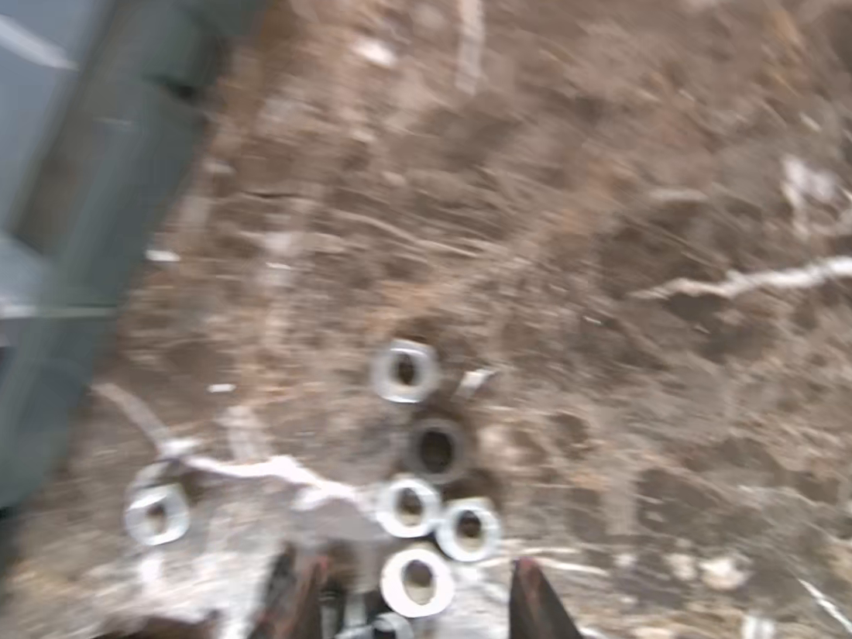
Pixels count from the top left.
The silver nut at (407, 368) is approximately 1.0 inches in width.
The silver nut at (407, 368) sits 7.9 inches from the camera.
